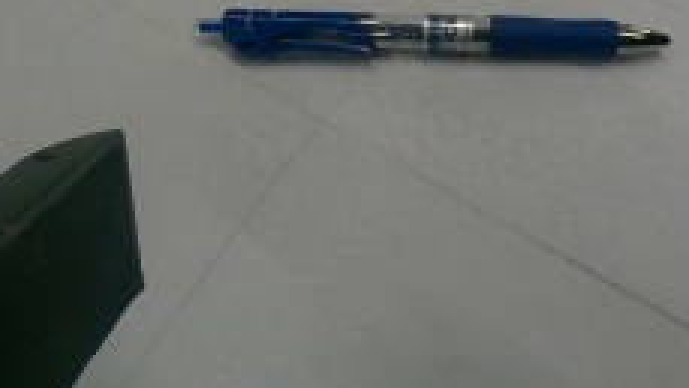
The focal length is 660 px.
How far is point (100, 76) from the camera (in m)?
0.218
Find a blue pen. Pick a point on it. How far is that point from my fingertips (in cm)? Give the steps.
Where the fingertips would meet: pixel (447, 151), depth ≈ 11.2 cm
Blue pen: pixel (266, 31), depth ≈ 21.0 cm
Ahead = object depth − fingertip depth = 21.0 − 11.2 = 9.8 cm
Right of the fingertips ≈ -5.0 cm
Down from the fingertips ≈ -3.3 cm
Distance = √(ahead² + right² + down²) = √(9.8² + (-5.0)² + (-3.3)²) = 11.5 cm
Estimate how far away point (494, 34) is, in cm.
20.4
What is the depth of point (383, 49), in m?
0.215
